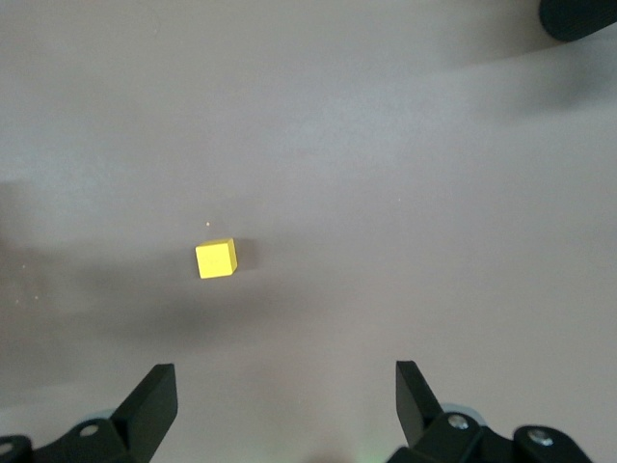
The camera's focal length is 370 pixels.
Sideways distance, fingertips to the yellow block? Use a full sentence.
To line the gripper up with the yellow block, it needs to move 124 millimetres left.
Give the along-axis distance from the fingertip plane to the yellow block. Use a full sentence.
In the pointing direction, the distance still to close between the jaws and the yellow block is 390 millimetres.
